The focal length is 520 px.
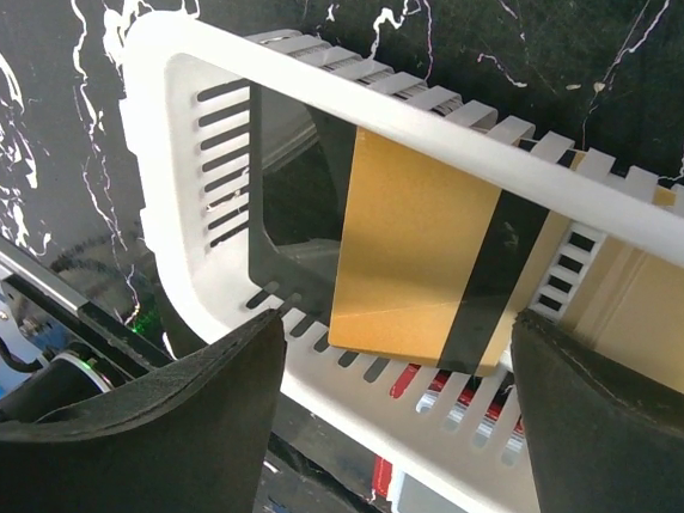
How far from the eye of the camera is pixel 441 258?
0.444 ft

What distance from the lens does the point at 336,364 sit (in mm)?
170

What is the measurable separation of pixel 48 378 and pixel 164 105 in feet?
0.95

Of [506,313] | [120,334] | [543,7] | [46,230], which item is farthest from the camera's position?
[120,334]

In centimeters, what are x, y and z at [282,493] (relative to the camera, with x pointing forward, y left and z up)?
(34.1, 3.7, -15.2)

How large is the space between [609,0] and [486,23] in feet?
0.09

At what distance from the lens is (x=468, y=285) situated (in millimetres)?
138

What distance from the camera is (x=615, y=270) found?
0.343 feet

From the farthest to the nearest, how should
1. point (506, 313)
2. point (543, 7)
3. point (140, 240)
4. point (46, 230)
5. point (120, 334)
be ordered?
point (120, 334) → point (46, 230) → point (140, 240) → point (506, 313) → point (543, 7)

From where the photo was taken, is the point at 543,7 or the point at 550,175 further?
the point at 543,7

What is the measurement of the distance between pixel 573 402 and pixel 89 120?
8.58 inches

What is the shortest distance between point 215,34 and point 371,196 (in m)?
0.05

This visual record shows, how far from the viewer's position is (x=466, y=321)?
146mm

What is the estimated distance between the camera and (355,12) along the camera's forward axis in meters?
0.13

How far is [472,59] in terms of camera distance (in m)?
0.12

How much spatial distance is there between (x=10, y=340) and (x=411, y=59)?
469 millimetres

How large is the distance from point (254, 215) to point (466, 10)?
3.66 inches

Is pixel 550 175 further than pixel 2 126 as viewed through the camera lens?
No

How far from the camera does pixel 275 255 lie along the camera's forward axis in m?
0.18

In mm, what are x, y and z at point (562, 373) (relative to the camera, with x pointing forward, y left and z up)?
(98, -43, -23)

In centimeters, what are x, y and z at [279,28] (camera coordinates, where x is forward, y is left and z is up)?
(14.7, 1.7, 6.4)

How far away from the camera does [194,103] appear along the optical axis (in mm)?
138
